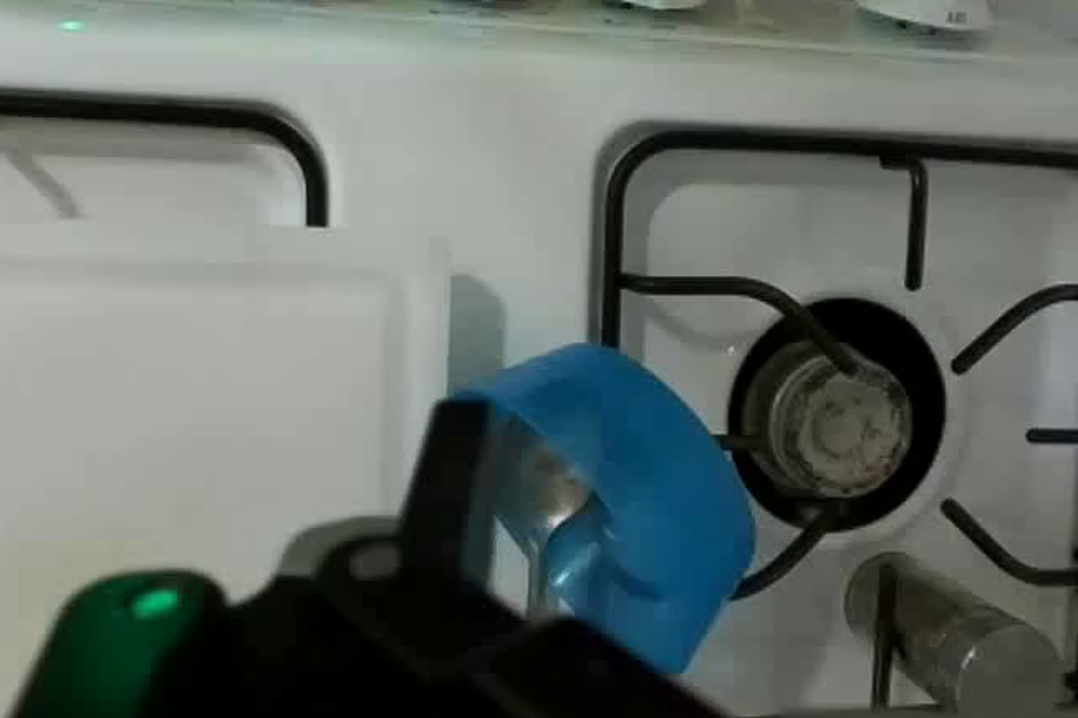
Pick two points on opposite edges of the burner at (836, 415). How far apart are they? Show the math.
True span ~ 9.5 cm
Opposite edges: (731, 415), (944, 415)
Span in pixels = 944 - 731 = 213 px
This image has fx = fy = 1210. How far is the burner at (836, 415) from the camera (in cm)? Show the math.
Depth = focal length * true span / span in pixels = 1210 * 9.5 / 213 = 54.0 cm
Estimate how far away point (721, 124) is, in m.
0.465
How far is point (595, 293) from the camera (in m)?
0.461
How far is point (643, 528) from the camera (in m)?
0.357
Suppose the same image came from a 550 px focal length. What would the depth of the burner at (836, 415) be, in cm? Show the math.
Depth = focal length * true span / span in pixels = 550 * 9.5 / 213 = 24.5 cm
